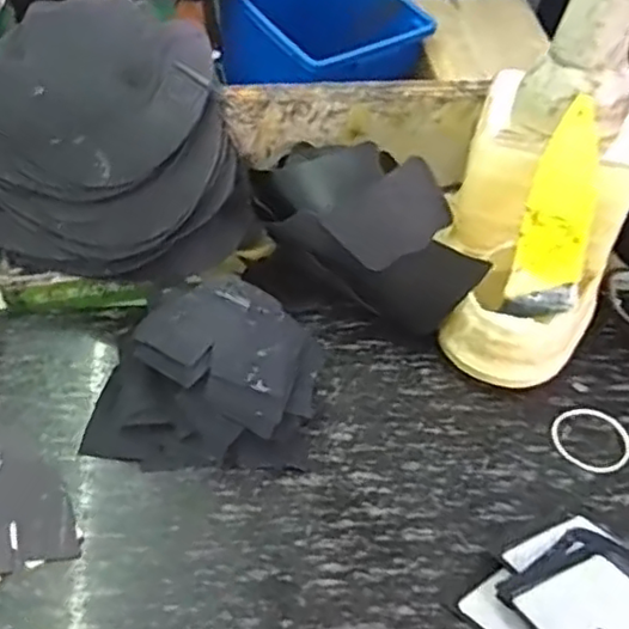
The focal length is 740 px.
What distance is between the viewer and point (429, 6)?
1.44 m

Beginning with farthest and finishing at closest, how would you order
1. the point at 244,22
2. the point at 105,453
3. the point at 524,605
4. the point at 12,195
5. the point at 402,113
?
the point at 244,22, the point at 402,113, the point at 12,195, the point at 105,453, the point at 524,605

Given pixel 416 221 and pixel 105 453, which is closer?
pixel 105 453

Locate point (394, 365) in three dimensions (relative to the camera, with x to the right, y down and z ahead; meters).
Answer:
(0.053, 0.035, 0.517)

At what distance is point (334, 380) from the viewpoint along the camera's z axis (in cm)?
50.6

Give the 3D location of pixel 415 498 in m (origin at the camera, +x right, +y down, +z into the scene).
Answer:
(0.060, 0.112, 0.458)

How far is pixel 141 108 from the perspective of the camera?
1.650 feet

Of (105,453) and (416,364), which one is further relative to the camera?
(416,364)

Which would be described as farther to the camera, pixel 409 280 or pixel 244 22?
pixel 244 22

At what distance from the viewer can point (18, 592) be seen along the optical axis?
0.40 m

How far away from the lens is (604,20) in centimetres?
46.4

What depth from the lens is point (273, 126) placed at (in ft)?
1.92

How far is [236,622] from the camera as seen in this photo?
15.70 inches

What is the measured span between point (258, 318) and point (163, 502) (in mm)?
128

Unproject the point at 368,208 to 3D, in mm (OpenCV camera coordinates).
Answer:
(35, -70, 506)

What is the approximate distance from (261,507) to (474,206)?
25.4 centimetres

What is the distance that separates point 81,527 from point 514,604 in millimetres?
246

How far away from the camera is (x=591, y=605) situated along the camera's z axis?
413mm

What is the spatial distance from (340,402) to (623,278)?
25.1cm

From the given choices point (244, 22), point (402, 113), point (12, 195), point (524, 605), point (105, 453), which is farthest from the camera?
point (244, 22)

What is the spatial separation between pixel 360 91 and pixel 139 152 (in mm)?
183

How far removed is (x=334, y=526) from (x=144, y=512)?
114 mm

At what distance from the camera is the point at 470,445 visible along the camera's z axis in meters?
0.48
